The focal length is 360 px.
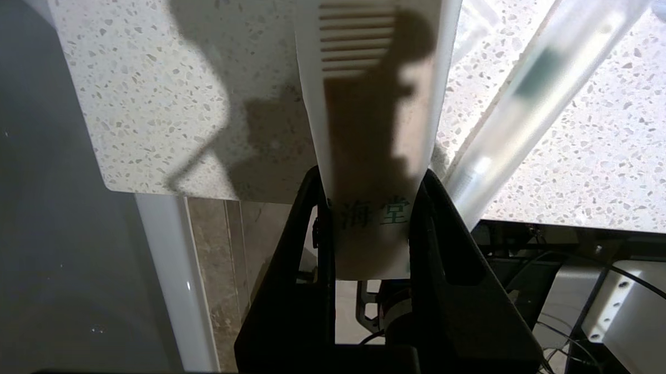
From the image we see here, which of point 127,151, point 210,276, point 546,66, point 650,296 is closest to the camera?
point 546,66

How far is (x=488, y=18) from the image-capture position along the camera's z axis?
186 millimetres

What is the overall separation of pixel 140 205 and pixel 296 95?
44.0 cm

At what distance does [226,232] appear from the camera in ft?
1.989

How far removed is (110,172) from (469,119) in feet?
0.792

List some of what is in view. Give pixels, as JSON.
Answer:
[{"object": "packet", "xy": [372, 126]}]

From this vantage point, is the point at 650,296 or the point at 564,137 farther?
the point at 650,296

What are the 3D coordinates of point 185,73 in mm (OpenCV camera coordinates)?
(-87, -67, 214)

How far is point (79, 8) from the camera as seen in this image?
0.201m

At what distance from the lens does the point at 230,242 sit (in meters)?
0.617

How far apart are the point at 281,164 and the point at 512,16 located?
0.514ft

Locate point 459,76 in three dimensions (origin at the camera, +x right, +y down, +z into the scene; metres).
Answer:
(0.071, -0.063, 0.201)

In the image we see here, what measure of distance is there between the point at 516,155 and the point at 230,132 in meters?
0.178

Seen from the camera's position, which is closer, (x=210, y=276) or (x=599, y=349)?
(x=599, y=349)

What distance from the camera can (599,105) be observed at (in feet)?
0.672

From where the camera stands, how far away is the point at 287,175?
243 mm

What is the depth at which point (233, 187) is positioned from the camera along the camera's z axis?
0.251 m

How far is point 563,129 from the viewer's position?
213 mm
